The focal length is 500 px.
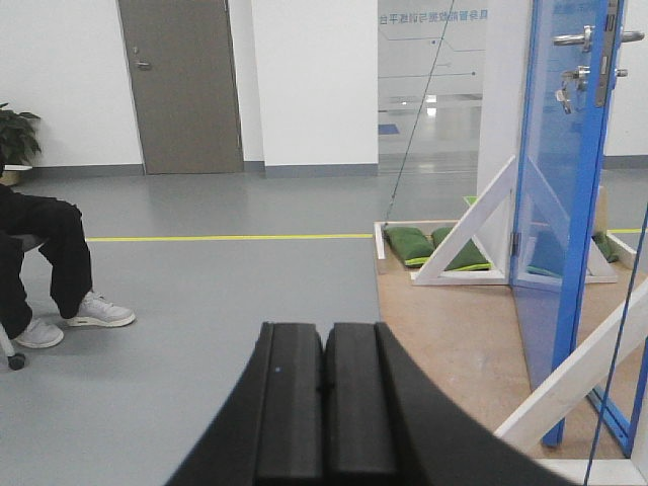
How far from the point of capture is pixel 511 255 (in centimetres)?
213.9

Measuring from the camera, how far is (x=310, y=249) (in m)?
2.766

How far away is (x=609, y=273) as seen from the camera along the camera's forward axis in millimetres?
2231

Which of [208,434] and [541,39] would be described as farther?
[541,39]

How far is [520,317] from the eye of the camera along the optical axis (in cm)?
186.3

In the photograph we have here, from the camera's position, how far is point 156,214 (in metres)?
3.533

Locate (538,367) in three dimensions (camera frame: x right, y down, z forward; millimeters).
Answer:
(620, 400, 1451)

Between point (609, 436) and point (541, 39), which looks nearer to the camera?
point (609, 436)

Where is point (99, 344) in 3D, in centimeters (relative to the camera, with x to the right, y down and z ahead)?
(-85.2, 44.8, 193.5)

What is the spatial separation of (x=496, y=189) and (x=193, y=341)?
4.463 ft

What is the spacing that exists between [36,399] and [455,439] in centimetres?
189.8

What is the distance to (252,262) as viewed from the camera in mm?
2621

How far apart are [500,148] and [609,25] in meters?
1.416

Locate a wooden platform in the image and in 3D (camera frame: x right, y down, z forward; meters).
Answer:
(446, 335), at (0.458, 0.400, 1.864)

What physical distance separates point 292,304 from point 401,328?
504 mm

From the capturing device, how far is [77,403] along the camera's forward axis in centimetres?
161.1

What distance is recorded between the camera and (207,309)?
216.8 centimetres

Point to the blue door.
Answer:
(556, 182)

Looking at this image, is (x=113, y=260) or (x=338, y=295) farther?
(x=113, y=260)
